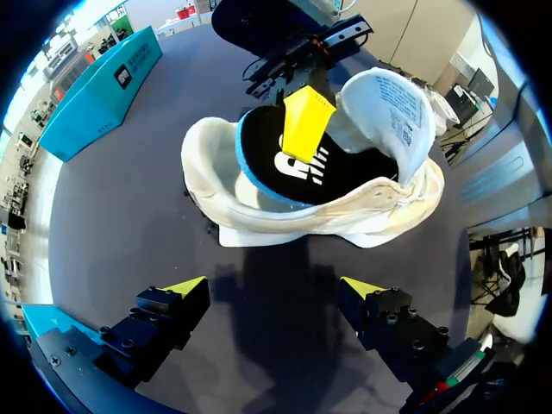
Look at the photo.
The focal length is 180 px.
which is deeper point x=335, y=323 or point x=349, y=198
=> Point x=335, y=323.
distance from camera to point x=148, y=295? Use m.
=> 0.061 m.
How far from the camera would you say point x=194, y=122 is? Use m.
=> 0.238 m.
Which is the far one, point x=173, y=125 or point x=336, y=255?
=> Point x=173, y=125.
